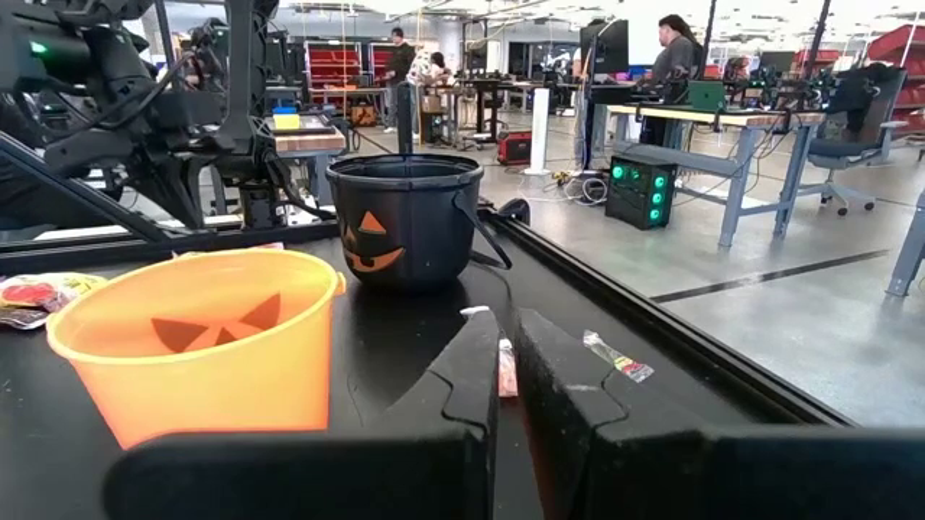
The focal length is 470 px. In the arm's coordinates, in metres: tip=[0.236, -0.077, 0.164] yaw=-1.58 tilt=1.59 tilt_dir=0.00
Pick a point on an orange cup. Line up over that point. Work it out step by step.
Orange cup: pixel (136, 334)
Where the gripper would land: below the image
Offset right in the image ≈ -0.218 m
Offset up in the image ≈ 0.167 m
Image right, in the arm's axes = (cos(yaw), sin(yaw)) = (cos(-1.58), sin(-1.58)) = (-0.009, -1.000)
Image up, in the arm's axes = (-sin(yaw), cos(yaw)) = (1.000, -0.009)
Move = offset right × image right + offset up × image up = -0.218 × (-0.009, -1.000) + 0.167 × (1.000, -0.009) = (0.169, 0.216) m
New position = tip + move = (0.236, -0.077) + (0.169, 0.216) = (0.405, 0.139) m
Distance to move = √(0.169² + 0.216²) = 0.274 m
Lined up already (within 0.02 m)? 0.274 ≥ 0.02, so no
